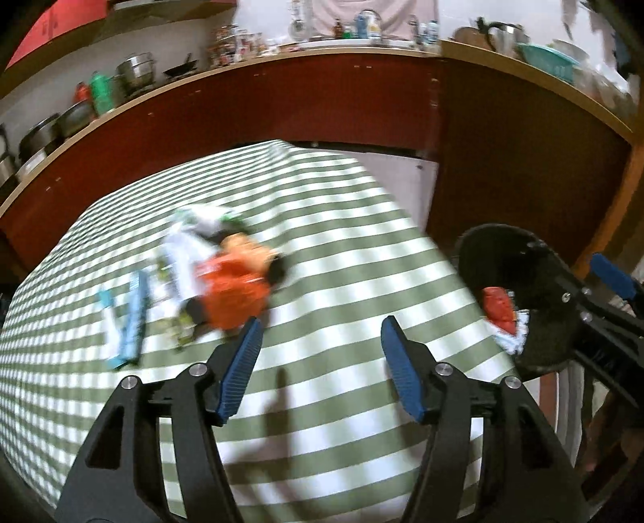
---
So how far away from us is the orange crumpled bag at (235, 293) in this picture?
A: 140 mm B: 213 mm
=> A
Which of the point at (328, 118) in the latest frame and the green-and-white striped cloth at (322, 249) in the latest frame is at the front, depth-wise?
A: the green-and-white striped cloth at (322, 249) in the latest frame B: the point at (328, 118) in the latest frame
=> A
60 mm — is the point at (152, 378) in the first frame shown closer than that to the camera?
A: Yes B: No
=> B
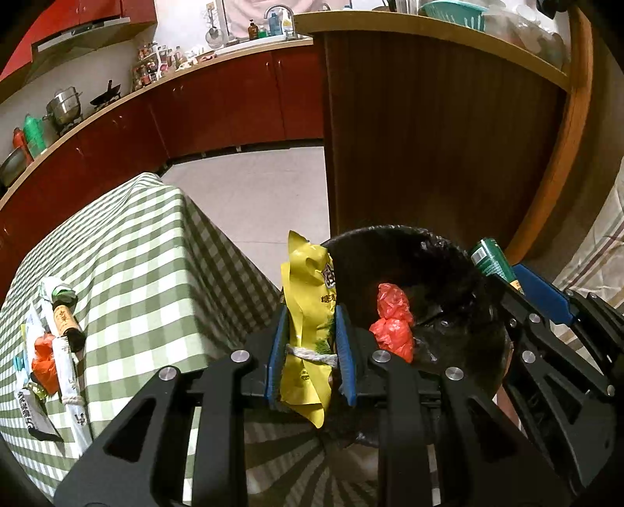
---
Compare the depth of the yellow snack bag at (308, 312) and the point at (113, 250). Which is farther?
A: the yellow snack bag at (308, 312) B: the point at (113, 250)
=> B
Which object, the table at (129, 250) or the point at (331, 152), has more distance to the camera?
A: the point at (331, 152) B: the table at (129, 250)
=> A
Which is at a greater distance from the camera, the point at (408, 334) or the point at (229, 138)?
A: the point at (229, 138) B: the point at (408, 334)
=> A
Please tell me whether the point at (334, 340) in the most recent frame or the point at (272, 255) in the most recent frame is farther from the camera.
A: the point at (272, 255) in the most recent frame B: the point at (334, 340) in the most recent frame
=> A
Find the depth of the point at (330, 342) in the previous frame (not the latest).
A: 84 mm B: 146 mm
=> B
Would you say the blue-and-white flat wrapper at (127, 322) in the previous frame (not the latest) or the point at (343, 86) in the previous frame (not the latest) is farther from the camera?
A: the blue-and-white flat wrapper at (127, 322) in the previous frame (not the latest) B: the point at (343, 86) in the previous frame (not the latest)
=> B
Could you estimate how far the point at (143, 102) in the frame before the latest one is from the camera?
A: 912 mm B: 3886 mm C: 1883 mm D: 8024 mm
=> A
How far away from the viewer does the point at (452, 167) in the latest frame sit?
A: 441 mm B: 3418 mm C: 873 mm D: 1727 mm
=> A
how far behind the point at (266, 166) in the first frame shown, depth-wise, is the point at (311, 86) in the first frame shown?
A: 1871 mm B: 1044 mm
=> B
